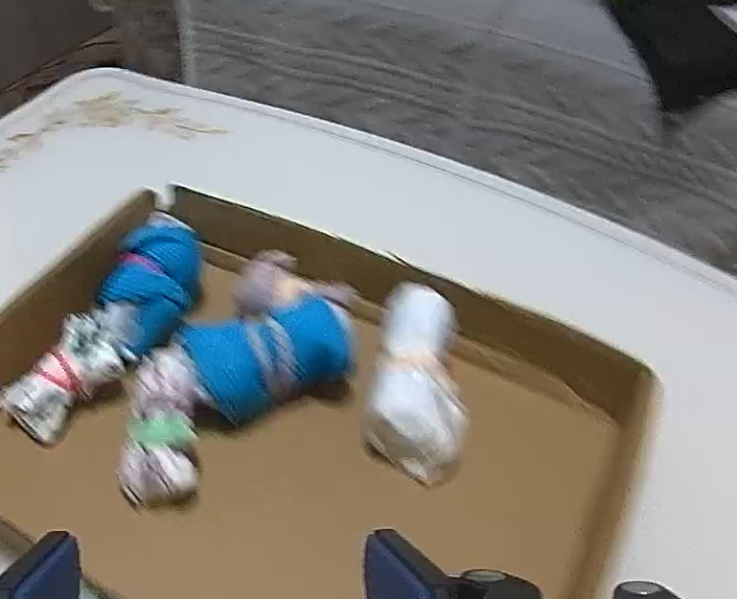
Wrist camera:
- point [235, 300] range from camera (metres): 0.393
- range point [235, 300] to point [724, 385] (metres): 0.303
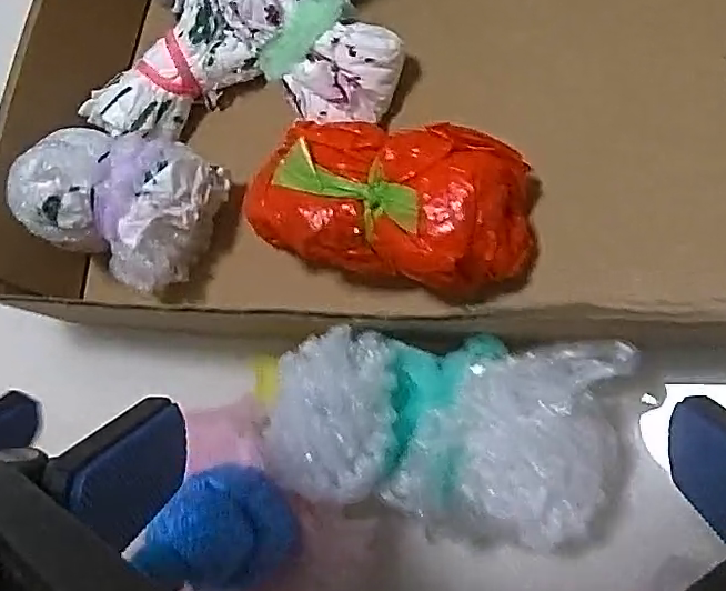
- point [419, 163] range from camera (metres): 0.185
- range point [419, 163] to point [566, 386] (metres): 0.060
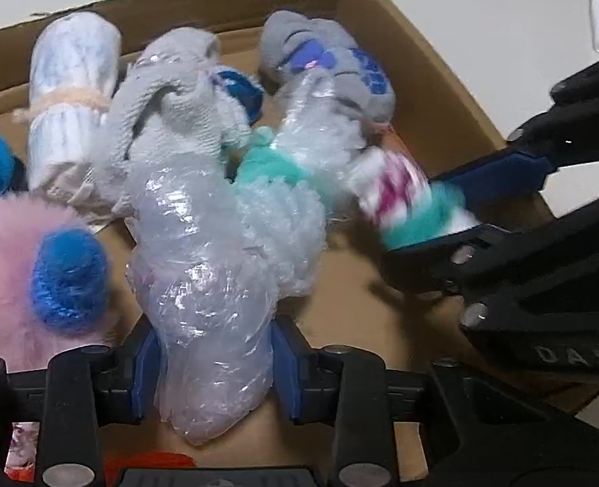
- point [325, 211] range from camera (metres): 0.171
- range point [28, 64] to point [42, 110] (metres): 0.045
